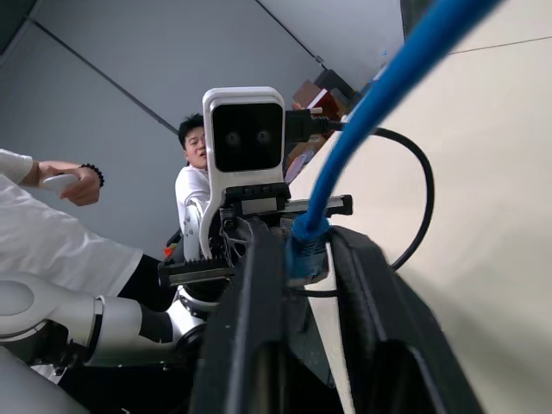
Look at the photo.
The distance from the camera to the point at (297, 262) is 10 centimeters.
The z-distance from the camera to the point at (233, 102) is 18 centimeters.
The point at (277, 265) appears at a camera distance of 7 centimeters.
Of the two, the point at (360, 130) and the point at (548, 48), the one nearest the camera is the point at (360, 130).
